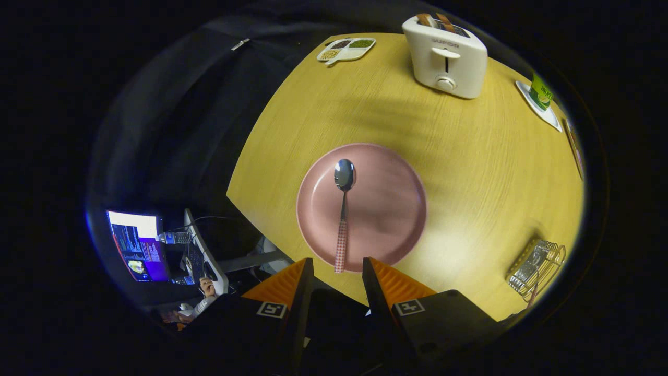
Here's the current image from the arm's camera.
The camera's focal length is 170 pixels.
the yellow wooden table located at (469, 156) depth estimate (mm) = 202
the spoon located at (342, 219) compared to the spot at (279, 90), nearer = spoon located at (342, 219)
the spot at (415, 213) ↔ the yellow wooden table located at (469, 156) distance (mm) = 139
